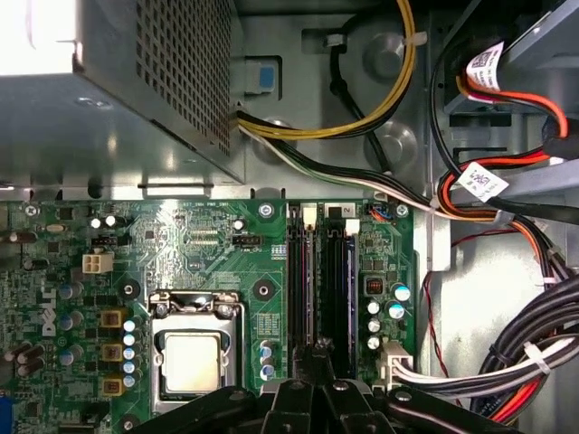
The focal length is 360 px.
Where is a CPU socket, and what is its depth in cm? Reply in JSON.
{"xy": [197, 327], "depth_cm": 19.0}
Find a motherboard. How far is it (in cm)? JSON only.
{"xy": [143, 305], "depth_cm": 19.6}
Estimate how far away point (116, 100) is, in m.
0.067
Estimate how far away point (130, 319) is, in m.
0.193
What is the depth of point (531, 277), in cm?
20.3
